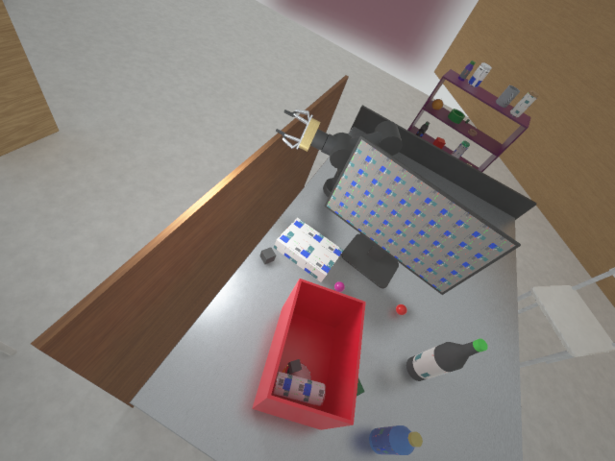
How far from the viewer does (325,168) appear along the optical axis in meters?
1.47

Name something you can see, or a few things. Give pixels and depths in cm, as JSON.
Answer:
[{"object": "can", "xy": [299, 389], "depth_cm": 74.3}, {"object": "bottle", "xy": [442, 359], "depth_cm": 83.7}, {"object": "box", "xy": [307, 249], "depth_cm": 107.7}]

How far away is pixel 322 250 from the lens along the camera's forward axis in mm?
1094

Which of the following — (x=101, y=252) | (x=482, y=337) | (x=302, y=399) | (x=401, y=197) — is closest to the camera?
(x=302, y=399)

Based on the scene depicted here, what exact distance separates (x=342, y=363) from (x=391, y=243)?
475 mm

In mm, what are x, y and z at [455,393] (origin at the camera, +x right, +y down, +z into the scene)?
(494, 546, 981)

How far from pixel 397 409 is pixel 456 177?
132.4 cm

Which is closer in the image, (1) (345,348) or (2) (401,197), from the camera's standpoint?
(1) (345,348)

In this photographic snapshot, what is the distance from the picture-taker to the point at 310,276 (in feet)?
3.55

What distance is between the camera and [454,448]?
2.886 feet

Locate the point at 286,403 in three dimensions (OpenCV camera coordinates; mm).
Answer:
(-44, 370, 624)

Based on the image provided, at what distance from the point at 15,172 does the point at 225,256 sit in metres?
1.60

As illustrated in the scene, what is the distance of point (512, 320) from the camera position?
124.5cm

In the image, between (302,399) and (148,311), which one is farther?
(148,311)

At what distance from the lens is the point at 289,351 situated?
2.957ft

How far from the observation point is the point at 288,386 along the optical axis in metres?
0.74

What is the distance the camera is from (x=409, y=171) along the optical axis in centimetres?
88.7

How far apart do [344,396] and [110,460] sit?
1.18 metres
